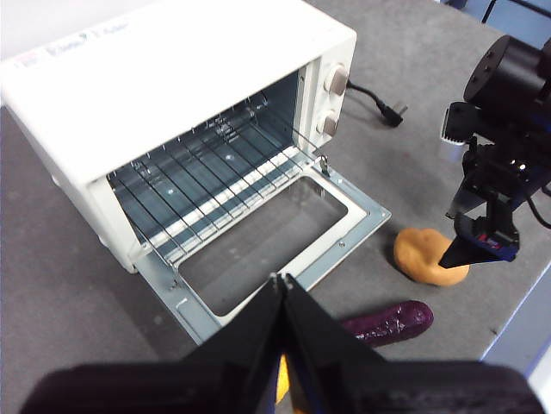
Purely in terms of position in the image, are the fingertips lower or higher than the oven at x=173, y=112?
lower
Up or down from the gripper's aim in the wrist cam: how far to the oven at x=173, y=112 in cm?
2.4 cm up
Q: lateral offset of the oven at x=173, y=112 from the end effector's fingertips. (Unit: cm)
10.5 cm to the left
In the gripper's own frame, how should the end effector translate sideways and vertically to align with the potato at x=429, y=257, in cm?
17.7 cm to the right / 15.1 cm down
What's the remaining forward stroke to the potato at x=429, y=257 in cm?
approx. 31.7 cm
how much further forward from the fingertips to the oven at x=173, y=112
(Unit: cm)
approx. 28.0 cm
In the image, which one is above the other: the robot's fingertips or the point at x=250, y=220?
the point at x=250, y=220
